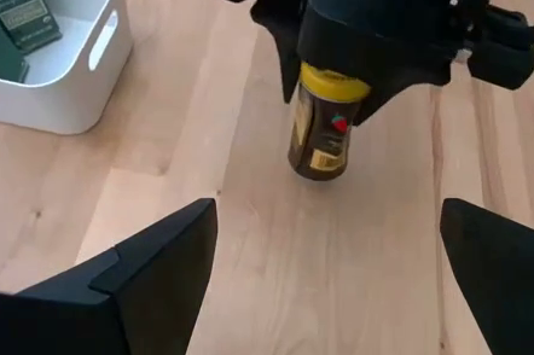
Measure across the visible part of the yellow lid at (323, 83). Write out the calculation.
Real span ≈ 4.1 cm
Edge pixels: (300, 77), (365, 96)
Span in the image = √((365 - 300)² + (96 - 77)²) = 68 px
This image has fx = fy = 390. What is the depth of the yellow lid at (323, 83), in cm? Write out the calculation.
Distance from the camera = focal length · real span / span in the image = 390 · 4.1 / 68 = 23.5 cm
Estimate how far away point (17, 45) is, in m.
0.34
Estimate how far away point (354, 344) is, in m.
0.29
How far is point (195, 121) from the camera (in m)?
0.35
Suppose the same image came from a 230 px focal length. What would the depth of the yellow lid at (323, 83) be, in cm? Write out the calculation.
Distance from the camera = focal length · real span / span in the image = 230 · 4.1 / 68 = 13.9 cm
